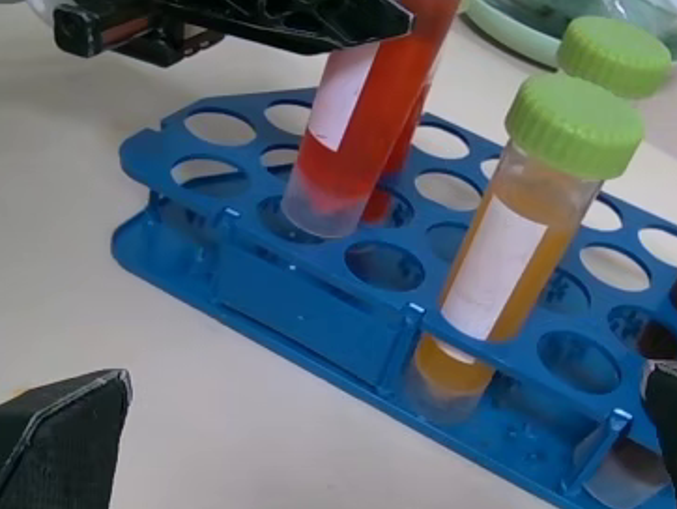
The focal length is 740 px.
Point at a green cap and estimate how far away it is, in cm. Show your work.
Position in the image: (565, 122)
Endpoints: (516, 97), (633, 155)
Apparent size = sqrt((633 - 516)**2 + (155 - 97)**2) = 131 px
Actual size ~ 3.2 cm
Depth = focal length * actual size / apparent size = 740 * 3.2 / 131 = 18.1 cm
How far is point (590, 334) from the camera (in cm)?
24.1
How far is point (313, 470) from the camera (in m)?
0.238
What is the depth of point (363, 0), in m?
0.189
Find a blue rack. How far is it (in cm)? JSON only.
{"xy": [346, 305], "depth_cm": 24.0}
